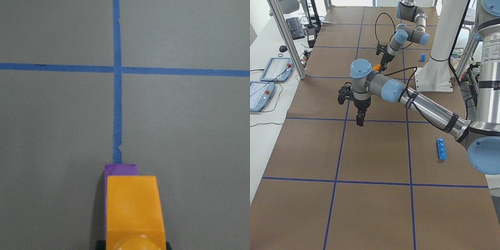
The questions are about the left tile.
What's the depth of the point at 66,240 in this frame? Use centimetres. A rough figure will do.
Estimated at 22 cm.
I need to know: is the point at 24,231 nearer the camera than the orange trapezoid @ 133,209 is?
No
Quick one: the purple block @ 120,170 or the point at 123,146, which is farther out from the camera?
The point at 123,146 is further away.
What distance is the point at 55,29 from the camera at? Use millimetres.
Roughly 321 mm.
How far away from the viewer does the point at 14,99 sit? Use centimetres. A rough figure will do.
About 27 cm.
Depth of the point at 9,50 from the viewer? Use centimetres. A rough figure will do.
About 30 cm from the camera.
